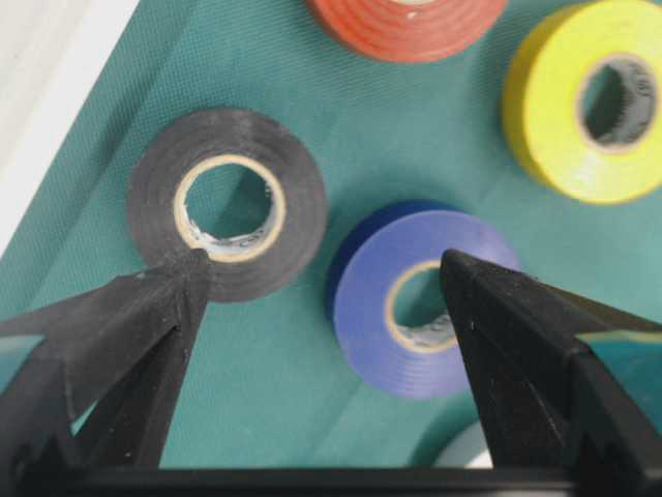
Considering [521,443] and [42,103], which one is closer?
[521,443]

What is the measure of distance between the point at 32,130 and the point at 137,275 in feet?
0.234

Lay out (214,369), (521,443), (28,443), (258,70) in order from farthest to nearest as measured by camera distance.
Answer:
(214,369)
(258,70)
(521,443)
(28,443)

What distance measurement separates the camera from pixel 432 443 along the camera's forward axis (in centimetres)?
28.5

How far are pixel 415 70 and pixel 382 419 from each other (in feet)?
0.466

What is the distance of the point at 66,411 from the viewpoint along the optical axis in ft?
0.303

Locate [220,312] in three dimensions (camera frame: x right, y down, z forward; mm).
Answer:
(-38, 26, 250)

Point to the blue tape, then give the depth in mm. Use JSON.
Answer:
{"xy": [419, 302], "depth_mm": 265}

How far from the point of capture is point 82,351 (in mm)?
98

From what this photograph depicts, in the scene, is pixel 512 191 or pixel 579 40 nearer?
pixel 579 40

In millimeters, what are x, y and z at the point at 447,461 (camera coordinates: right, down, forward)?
(53, 92, 277)

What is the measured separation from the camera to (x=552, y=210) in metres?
0.268

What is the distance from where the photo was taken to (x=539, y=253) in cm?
27.1

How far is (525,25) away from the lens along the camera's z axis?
0.246 metres

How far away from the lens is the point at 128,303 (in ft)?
0.395

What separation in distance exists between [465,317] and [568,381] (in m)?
0.051

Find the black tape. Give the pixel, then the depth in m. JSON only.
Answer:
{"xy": [229, 203], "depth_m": 0.240}

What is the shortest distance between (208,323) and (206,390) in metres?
0.028

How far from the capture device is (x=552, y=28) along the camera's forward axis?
234 millimetres
